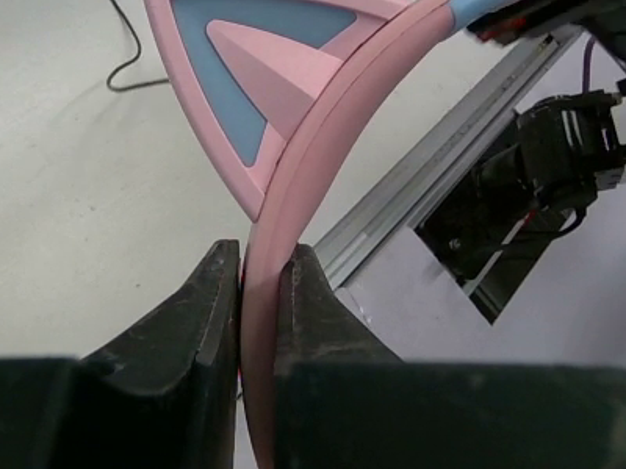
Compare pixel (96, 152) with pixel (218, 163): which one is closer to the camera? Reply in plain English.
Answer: Depth-wise, of pixel (96, 152) and pixel (218, 163), the nearer is pixel (218, 163).
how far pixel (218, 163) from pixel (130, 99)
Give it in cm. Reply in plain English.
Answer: Measured in 3D, the distance from pixel (218, 163) to pixel (130, 99) is 39 centimeters.
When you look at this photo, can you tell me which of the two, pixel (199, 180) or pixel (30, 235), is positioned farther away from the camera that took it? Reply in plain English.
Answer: Ranking pixel (199, 180) and pixel (30, 235) by depth, the farther comes out as pixel (199, 180).
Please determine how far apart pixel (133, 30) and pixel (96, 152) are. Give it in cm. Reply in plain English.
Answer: Pixel (96, 152) lies at a distance from pixel (133, 30) of about 12 centimeters.
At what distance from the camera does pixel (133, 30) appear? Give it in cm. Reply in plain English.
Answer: Seen from the camera, pixel (133, 30) lies at a depth of 49 centimeters.
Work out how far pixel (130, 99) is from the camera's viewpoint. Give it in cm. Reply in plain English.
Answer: Looking through the camera, pixel (130, 99) is about 48 centimeters away.
